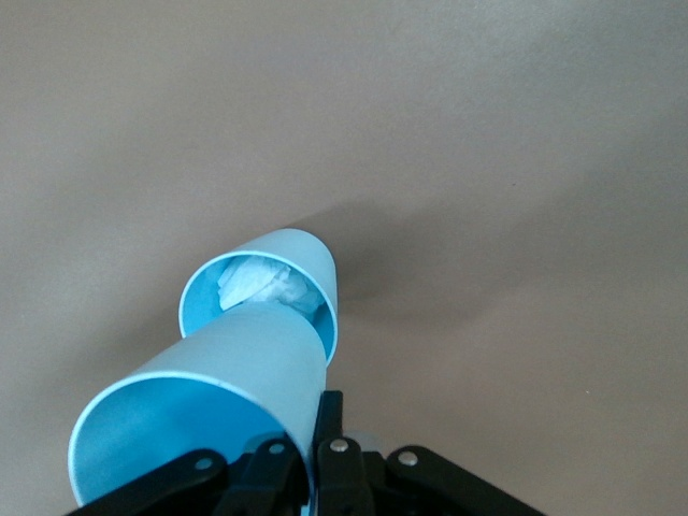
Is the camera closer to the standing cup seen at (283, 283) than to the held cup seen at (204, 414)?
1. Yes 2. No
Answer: 2.
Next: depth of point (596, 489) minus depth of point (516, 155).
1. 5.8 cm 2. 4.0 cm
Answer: 1.
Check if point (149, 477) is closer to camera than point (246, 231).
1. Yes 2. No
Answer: 1.
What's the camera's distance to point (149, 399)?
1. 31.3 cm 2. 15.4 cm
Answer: 2.
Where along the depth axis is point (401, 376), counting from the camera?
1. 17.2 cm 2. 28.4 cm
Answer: 2.
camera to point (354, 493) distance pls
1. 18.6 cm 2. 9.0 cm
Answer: 2.
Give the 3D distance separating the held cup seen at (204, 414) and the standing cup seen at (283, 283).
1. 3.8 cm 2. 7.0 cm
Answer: 2.
